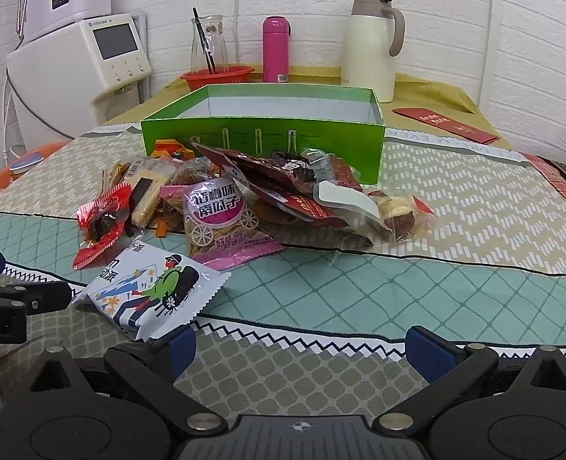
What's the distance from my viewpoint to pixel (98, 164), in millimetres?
436 millimetres
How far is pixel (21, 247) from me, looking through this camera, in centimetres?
27.5 centimetres
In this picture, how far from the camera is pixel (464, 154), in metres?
0.439 metres
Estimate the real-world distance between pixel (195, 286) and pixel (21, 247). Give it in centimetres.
24.7 centimetres
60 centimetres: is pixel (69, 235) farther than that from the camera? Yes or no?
no
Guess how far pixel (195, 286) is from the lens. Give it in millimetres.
200 millimetres
